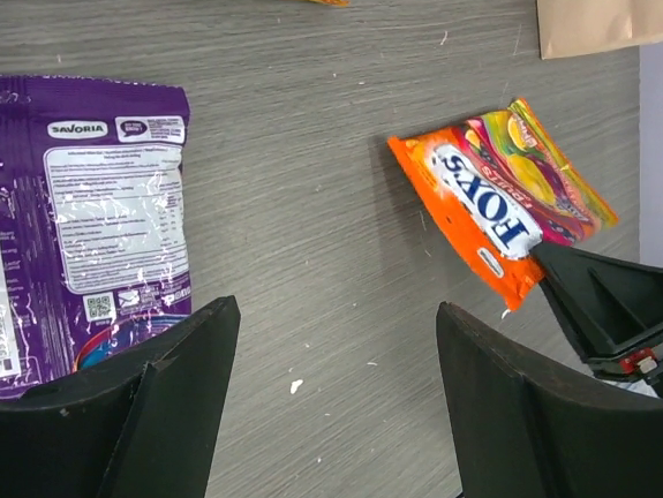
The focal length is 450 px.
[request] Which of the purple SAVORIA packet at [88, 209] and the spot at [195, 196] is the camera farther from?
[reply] That would be the spot at [195, 196].
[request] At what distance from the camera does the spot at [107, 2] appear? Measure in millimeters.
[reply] 214 millimeters or so.
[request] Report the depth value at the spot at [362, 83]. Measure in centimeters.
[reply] Around 30.0 centimeters.
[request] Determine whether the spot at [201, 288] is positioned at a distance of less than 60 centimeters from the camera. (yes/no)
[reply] Yes.
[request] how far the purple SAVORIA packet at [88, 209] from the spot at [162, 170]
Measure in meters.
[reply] Approximately 0.035 meters.
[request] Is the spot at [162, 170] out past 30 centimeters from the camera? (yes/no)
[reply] No.
